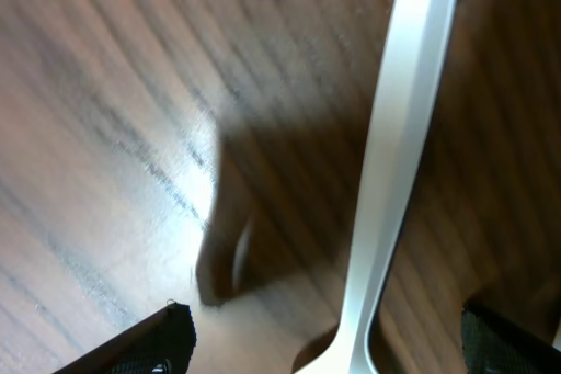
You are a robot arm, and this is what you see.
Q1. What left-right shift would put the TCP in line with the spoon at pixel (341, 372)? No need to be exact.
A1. Right by 6 mm

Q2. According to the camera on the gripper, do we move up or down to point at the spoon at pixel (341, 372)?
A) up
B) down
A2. B

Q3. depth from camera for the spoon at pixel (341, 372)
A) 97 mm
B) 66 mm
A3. A

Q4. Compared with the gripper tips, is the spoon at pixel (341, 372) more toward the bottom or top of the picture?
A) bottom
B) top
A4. A

